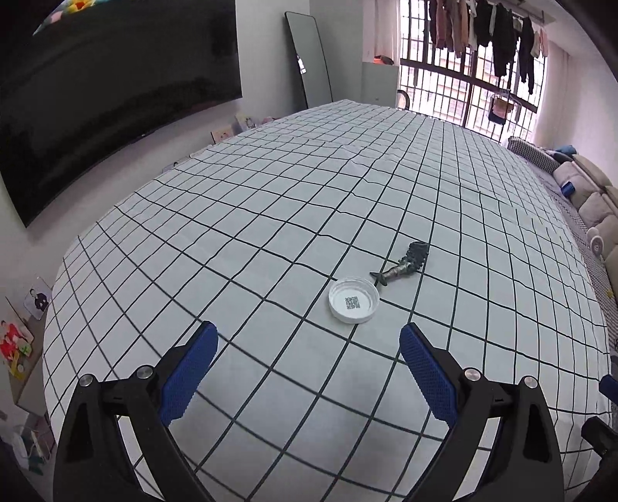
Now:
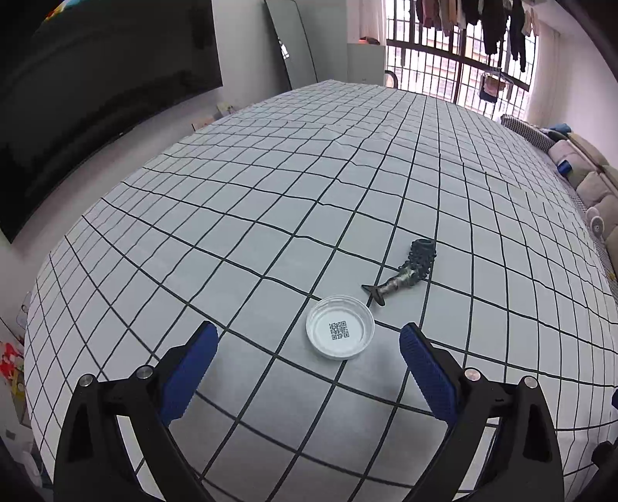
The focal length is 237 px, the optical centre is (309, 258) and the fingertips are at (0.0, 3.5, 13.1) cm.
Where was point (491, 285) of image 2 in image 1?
[474, 280]
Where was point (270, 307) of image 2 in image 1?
[300, 285]
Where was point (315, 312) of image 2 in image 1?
[334, 288]
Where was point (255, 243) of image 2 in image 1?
[286, 238]
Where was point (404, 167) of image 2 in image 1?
[408, 185]
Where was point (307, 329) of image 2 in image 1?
[329, 299]
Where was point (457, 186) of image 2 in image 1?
[452, 202]
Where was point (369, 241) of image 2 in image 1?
[376, 242]
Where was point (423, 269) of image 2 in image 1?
[417, 262]
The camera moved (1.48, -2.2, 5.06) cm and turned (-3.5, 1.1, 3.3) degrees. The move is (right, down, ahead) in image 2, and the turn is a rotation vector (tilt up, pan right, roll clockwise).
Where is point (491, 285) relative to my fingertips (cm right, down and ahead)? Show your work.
Same point in image 1: (474, 280)
Lens distortion: too large to triangulate
Depth ~ 15.5 cm
Right of the camera ~ 15.3 cm
Down from the camera ~ 2.2 cm
Offset = (right, down, depth) - fingertips = (15.3, 2.2, 15.5) - (0.0, 3.5, 13.1) = (15.3, -1.3, 2.4) cm
Would closing now pinch that exact spot? no
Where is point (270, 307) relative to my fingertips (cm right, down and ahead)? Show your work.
Same point in image 1: (300, 285)
Lens distortion: small
With the camera's turn undone = (300, 285) rotated by (3.5, -1.1, -3.3) degrees = (297, 271)
Shift in y = 271 - 307 = -36 px
Pixels from centre = 271 - 258 = 13 px
Depth = (focal length * move down - pixels from centre * move ahead) / shift = (237 * (-2.2) - 13 * 5.06) / (-36) = (-521.4 - 65.78) / (-36) = -587.18 / (-36) = 16.3 cm
Right of the camera = (x - centre x) * depth / focal length = (270 - 309) * 16.3 / 237 = -2.7 cm
Down from the camera = (y - centre y) * depth / focal length = (307 - 258) * 16.3 / 237 = 3.4 cm
Offset = (right, down, depth) - fingertips = (-2.7, 3.4, 16.3) - (0.0, 3.5, 13.1) = (-2.7, -0.1, 3.2) cm
Would closing now pinch that exact spot? no
